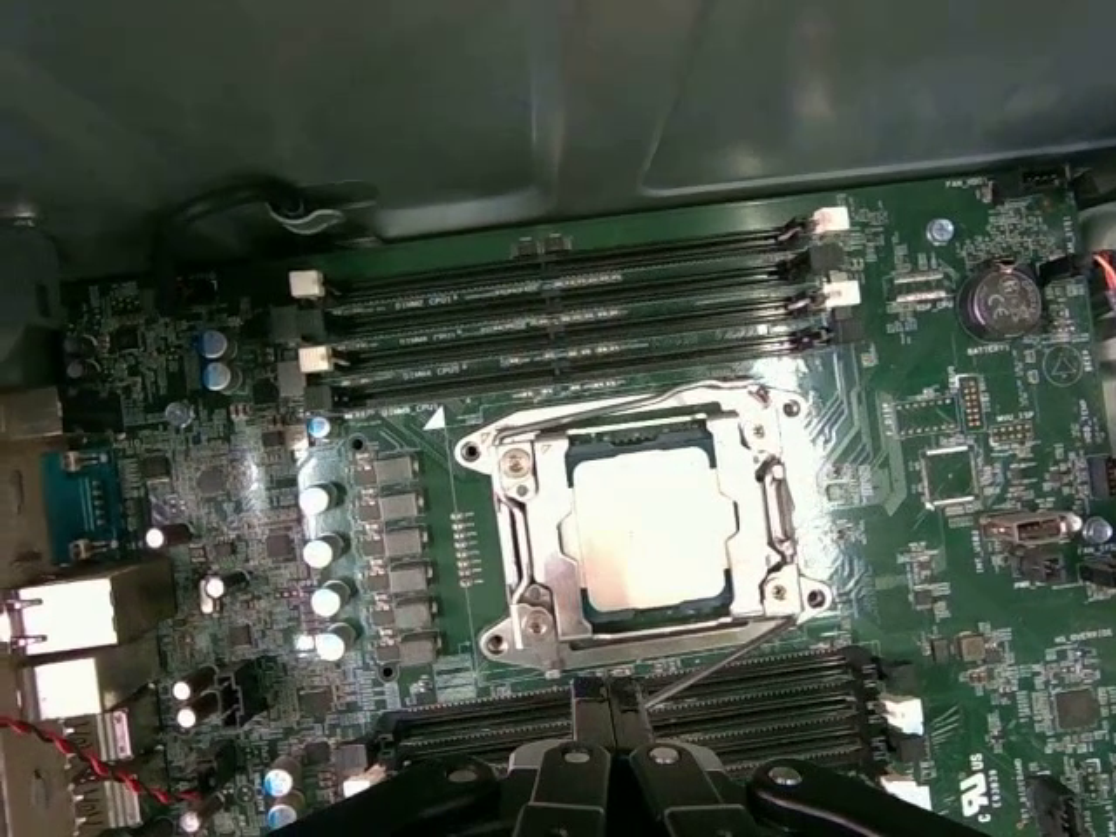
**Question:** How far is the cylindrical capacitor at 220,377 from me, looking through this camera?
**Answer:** 19.0 cm.

